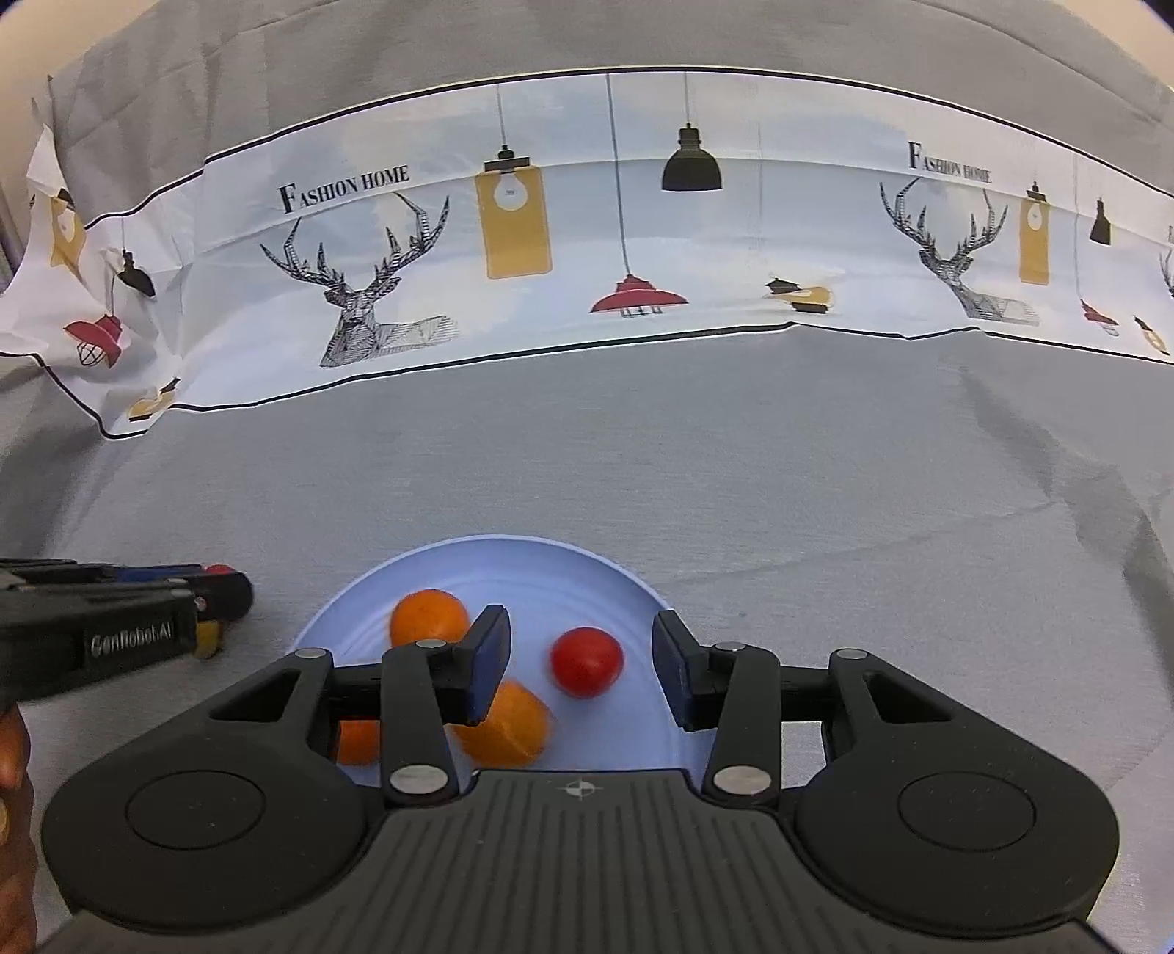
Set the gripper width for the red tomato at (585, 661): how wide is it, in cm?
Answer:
3.2 centimetres
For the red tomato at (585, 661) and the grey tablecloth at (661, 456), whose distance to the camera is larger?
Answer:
The grey tablecloth is the more distant one.
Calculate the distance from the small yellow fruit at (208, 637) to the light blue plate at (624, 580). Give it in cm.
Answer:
23.2 centimetres or so.
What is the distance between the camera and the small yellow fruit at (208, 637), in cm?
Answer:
It's 24.9 centimetres away.
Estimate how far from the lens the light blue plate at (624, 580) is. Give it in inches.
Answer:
Its depth is about 10.0 inches.
